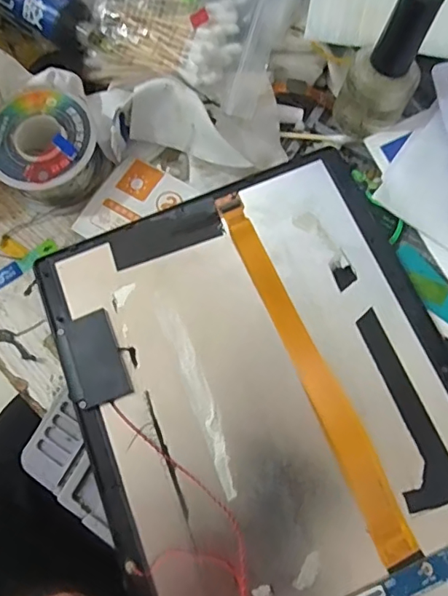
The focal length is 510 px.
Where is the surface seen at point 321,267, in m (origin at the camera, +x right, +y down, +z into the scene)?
(0.045, -0.014, 0.234)

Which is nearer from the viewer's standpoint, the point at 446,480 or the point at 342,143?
the point at 446,480

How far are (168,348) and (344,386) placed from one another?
78mm

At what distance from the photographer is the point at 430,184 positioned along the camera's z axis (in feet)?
0.766

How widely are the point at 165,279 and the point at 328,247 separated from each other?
0.077 metres

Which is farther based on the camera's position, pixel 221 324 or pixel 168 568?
pixel 221 324

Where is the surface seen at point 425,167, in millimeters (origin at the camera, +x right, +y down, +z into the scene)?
(94, -61, 236)

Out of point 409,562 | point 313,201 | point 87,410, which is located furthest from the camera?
point 313,201

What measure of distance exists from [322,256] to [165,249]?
2.90 inches

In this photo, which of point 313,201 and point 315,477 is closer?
point 315,477

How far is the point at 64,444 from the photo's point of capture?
0.761ft

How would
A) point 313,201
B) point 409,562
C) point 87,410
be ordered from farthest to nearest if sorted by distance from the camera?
point 313,201 > point 87,410 > point 409,562

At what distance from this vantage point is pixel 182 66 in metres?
0.242

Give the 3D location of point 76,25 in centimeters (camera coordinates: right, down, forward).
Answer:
(-7.4, -13.6, 25.4)

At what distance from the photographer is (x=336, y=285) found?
0.758 feet

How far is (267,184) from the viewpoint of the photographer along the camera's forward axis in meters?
0.249

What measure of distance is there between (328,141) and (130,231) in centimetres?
11.0

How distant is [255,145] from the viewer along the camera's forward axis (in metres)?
0.256

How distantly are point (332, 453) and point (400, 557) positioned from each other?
4.5cm

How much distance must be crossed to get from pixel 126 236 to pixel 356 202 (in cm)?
11.2

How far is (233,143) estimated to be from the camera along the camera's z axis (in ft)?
0.824

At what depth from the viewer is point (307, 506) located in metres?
0.206

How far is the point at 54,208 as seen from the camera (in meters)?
0.263
